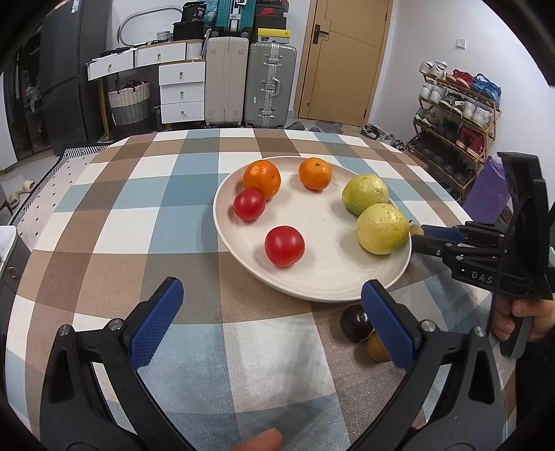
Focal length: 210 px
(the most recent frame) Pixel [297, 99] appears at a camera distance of 242.6 cm.
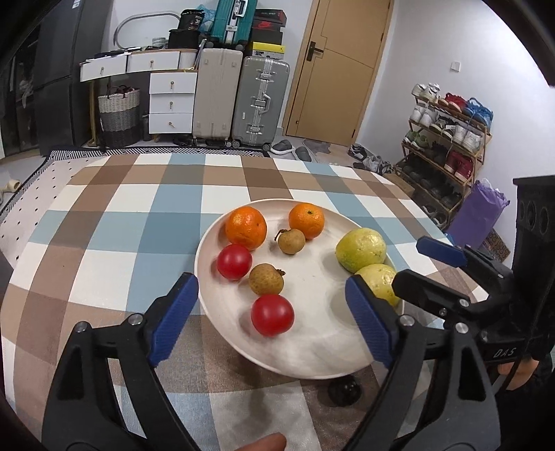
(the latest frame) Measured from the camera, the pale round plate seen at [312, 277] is 19.5 cm away.
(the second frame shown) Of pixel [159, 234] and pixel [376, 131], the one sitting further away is pixel [376, 131].
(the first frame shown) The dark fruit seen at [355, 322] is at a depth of 12.0 cm.
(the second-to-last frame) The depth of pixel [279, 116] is 182.6 cm.
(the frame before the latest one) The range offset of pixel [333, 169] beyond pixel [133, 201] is 5.6 cm.
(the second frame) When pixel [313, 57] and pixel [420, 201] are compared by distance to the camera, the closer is pixel [420, 201].
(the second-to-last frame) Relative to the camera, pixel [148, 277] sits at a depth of 14.4 cm.
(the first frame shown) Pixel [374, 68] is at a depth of 220.0 cm.
